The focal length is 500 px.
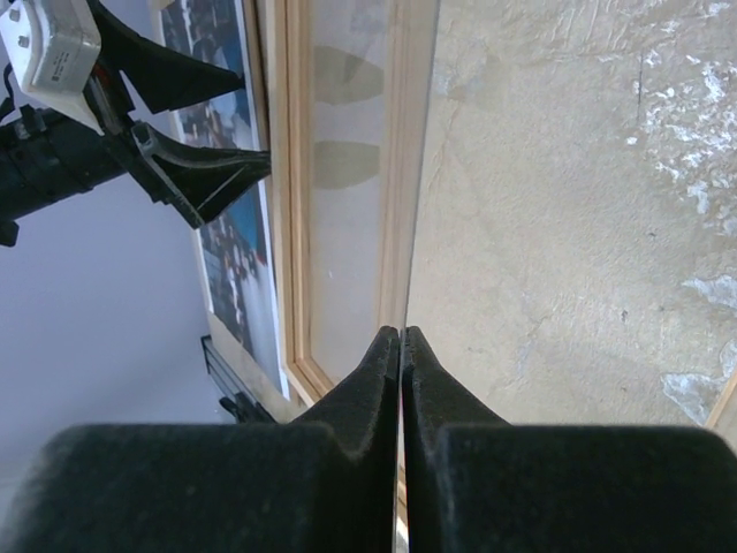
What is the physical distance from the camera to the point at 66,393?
78.9 centimetres

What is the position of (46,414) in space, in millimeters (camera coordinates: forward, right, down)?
(781, -483, 208)

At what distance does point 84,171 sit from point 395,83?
0.738ft

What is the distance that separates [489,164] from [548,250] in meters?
0.046

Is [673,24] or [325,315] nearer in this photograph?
[673,24]

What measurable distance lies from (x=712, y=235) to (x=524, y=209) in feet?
0.242

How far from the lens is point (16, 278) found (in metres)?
0.719

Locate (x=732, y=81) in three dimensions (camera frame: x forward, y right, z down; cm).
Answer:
(12.8, 9.9, -5.3)

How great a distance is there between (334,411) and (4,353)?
0.827m

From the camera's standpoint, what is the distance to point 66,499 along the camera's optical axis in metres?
0.033

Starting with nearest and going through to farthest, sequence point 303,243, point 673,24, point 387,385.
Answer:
point 387,385, point 673,24, point 303,243

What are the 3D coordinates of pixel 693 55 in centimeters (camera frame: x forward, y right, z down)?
(13.5, 9.3, -6.3)

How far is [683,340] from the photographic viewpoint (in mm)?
155

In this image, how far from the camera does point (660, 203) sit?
153 mm

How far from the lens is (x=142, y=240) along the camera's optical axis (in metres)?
0.786

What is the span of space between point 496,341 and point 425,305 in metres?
0.055

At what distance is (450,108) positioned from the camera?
227 mm

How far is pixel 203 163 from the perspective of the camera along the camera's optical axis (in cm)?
34.7

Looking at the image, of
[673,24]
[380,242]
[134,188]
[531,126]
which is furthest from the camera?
[134,188]

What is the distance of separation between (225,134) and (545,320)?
0.408 m

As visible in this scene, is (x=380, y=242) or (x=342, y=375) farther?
(x=342, y=375)

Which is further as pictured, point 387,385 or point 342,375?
point 342,375

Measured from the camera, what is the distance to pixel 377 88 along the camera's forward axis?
27.4 centimetres
